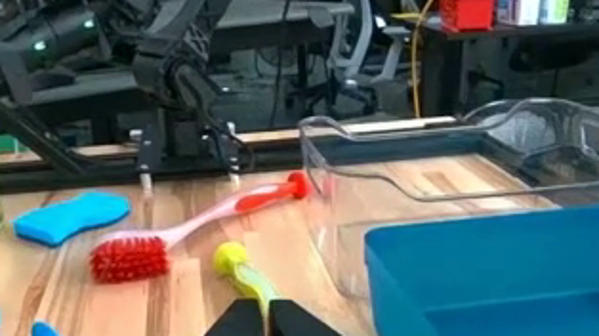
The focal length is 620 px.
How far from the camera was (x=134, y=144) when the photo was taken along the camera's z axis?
0.78 meters

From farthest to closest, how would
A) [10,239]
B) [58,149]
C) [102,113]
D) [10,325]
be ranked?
[102,113], [58,149], [10,239], [10,325]

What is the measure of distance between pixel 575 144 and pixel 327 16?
69.3 cm

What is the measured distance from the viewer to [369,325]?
17.56 inches

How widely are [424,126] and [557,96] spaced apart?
314.6 cm

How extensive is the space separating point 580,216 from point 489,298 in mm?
85

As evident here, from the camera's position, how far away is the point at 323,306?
18.56 inches

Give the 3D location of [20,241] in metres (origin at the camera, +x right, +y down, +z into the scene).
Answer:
(-0.279, 0.073, 0.584)

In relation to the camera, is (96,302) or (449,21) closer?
(96,302)

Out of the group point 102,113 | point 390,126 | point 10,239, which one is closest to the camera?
point 10,239

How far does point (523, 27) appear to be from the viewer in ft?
7.67

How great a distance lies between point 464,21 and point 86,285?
211.9cm

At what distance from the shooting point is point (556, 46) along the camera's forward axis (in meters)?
3.44

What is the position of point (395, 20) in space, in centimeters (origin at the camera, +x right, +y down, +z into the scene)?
(43.4, -68.4, 304.3)

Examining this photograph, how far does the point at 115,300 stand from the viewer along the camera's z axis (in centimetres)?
47.8

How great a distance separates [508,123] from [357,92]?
2.94 m

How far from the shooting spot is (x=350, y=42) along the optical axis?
3.41m

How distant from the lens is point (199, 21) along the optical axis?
72.1 centimetres

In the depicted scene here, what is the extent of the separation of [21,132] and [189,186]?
209 millimetres

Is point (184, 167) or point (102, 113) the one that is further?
point (102, 113)

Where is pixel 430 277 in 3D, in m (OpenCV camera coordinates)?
(0.090, 0.078, 0.447)

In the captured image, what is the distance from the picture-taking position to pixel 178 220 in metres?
0.63
